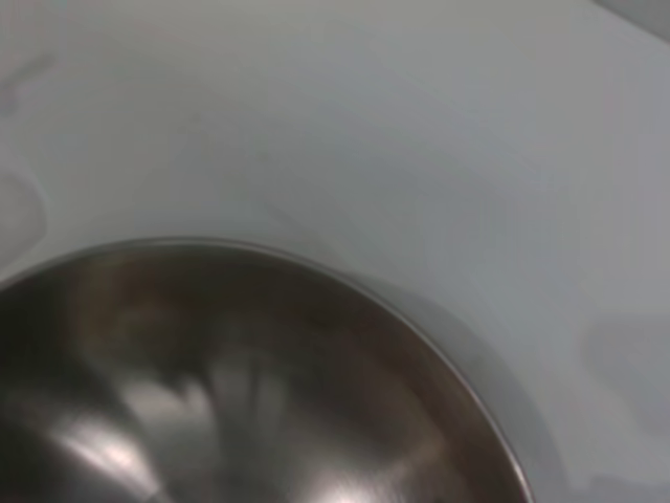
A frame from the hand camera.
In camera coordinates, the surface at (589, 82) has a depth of 329 millimetres.
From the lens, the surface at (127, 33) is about 345 millimetres away.
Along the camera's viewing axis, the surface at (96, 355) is 276 millimetres out.
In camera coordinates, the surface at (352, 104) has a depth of 327 millimetres.
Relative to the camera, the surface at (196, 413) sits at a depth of 271 millimetres.
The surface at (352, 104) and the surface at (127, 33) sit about 129 millimetres from each other.
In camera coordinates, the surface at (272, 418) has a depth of 270 millimetres.
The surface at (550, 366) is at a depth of 276 millimetres.
